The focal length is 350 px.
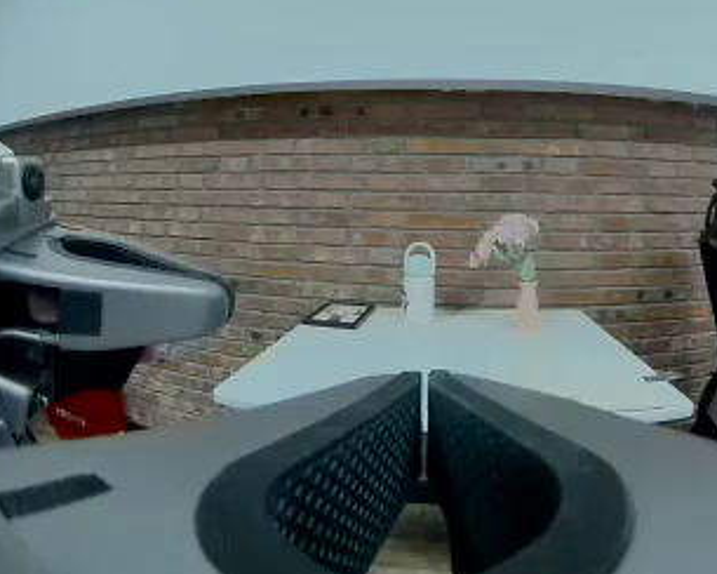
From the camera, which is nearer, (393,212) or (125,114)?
(393,212)

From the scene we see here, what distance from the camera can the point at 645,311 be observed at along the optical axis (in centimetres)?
92.0

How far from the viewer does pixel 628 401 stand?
0.48m

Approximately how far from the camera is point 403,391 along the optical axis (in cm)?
10.6

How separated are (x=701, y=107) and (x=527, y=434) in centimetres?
136.9

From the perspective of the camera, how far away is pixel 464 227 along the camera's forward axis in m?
1.01

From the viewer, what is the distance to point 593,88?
738 millimetres

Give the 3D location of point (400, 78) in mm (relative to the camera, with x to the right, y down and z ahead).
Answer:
(99, -555, 841)

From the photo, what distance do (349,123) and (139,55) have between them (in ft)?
2.71

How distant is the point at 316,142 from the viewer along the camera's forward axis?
108.1 cm

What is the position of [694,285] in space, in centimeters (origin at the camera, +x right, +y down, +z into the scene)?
(107.8, 5.5, 85.9)

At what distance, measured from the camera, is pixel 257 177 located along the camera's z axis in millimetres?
1158

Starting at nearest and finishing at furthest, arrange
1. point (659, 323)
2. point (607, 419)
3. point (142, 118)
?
1. point (607, 419)
2. point (659, 323)
3. point (142, 118)

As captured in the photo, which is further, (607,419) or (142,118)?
(142,118)

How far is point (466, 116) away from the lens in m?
0.94

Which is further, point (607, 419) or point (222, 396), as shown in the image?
point (222, 396)

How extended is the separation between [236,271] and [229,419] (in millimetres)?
1225

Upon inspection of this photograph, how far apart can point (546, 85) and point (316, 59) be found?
0.67 m

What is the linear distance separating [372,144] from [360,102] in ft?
0.47

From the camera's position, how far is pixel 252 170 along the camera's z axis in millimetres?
1158

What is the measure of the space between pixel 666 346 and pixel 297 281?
1.25m

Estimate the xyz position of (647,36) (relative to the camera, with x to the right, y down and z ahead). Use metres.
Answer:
(0.803, -0.680, 0.624)

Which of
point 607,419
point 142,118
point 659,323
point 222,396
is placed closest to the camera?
point 607,419
